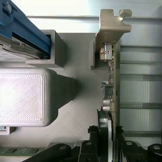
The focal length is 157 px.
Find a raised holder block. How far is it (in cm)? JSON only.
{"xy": [20, 99], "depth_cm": 7.3}
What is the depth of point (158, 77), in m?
0.219
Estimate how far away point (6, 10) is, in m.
0.088
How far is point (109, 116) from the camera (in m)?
0.148
